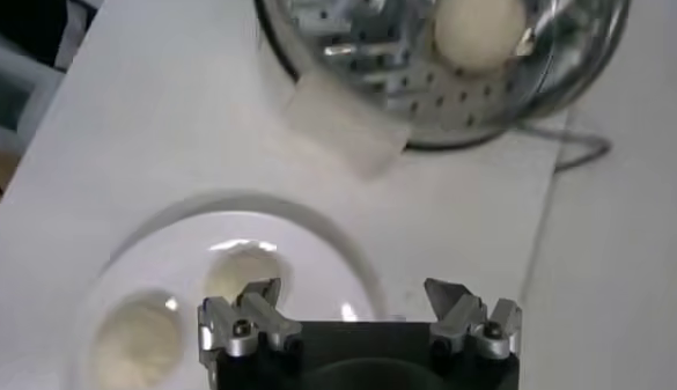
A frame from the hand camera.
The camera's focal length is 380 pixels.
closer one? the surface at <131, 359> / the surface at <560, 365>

The surface at <131, 359>.

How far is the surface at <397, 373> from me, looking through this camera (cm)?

~13.3 cm.

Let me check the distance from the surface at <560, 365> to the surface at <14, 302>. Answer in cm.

~62.0 cm.

